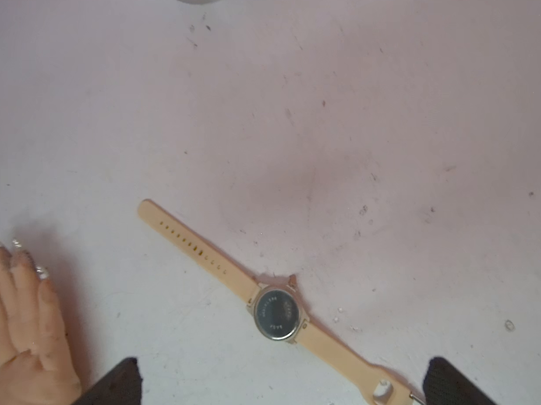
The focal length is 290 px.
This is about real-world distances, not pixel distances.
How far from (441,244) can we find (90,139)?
27.3cm

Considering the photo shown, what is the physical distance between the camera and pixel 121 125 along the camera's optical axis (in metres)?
0.247

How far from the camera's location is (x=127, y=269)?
8.86 inches

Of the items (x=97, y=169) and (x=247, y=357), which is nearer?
(x=247, y=357)

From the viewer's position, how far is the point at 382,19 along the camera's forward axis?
0.679 feet

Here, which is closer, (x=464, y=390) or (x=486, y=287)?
(x=464, y=390)

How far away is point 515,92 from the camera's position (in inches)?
6.99

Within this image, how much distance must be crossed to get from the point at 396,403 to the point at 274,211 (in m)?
0.133

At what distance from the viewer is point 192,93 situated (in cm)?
23.6

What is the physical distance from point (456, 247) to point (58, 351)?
10.50 inches

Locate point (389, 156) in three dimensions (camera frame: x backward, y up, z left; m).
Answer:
(-0.191, 0.028, -0.080)

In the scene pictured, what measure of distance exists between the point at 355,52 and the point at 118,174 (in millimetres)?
199

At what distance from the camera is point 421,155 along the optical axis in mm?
186

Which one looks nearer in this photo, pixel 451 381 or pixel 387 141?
pixel 451 381

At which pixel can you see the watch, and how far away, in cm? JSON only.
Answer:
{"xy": [276, 314], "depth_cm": 18.5}

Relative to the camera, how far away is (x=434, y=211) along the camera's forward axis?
0.587ft

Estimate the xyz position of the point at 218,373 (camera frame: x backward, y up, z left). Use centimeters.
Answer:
(-19.7, -10.6, 3.4)

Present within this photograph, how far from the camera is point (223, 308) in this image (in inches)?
7.98
